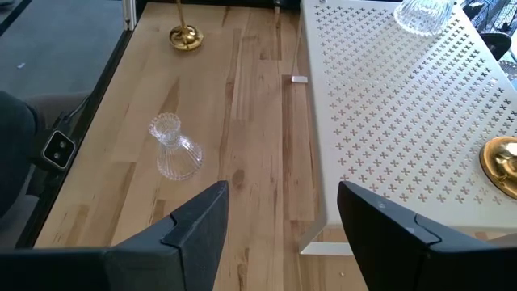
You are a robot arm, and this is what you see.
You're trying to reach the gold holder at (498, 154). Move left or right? right
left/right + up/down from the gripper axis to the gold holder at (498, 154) right: 20.4 centimetres, down: 3.6 centimetres
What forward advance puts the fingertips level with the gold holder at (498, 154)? 12.3 centimetres
